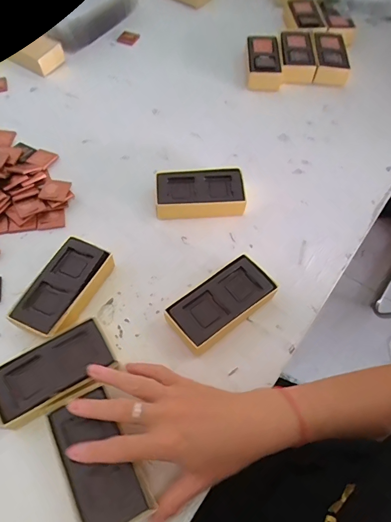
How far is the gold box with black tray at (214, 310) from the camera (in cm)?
40.3
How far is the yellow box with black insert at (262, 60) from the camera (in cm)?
63.0
